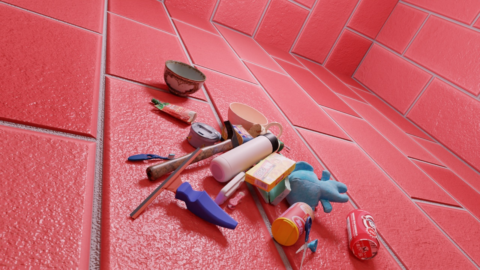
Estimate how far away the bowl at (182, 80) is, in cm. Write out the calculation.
Edges: (163, 78), (205, 78)
Actual size ≈ 15.4 cm
Size in the image = 205 - 163 = 42 px
Focal length ≈ 340 px
Depth = focal length * actual size / size in the image = 340 * 15.4 / 42 = 124.7 cm
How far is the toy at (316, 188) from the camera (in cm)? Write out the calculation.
Edges: (289, 182), (348, 196)
Actual size ≈ 17.4 cm
Size in the image = sqrt((348 - 289)^2 + (196 - 182)^2) = 61 px
Depth = focal length * actual size / size in the image = 340 * 17.4 / 61 = 97.0 cm
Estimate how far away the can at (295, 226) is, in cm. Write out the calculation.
Edges: (307, 204), (276, 241)
Actual size ≈ 11.7 cm
Size in the image = sqrt((307 - 276)^2 + (241 - 204)^2) = 48 px
Depth = focal length * actual size / size in the image = 340 * 11.7 / 48 = 82.9 cm
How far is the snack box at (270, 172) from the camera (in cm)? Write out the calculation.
Edges: (244, 180), (295, 162)
Actual size ≈ 14.6 cm
Size in the image = sqrt((295 - 244)^2 + (180 - 162)^2) = 54 px
Depth = focal length * actual size / size in the image = 340 * 14.6 / 54 = 91.9 cm
